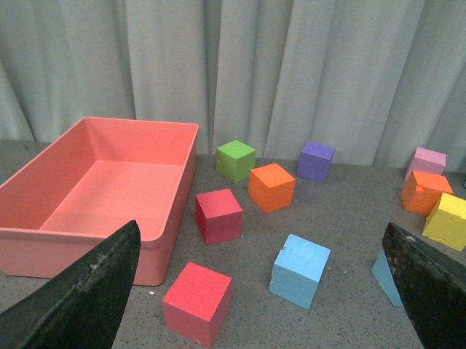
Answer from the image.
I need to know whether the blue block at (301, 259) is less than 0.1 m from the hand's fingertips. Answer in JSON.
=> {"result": false}
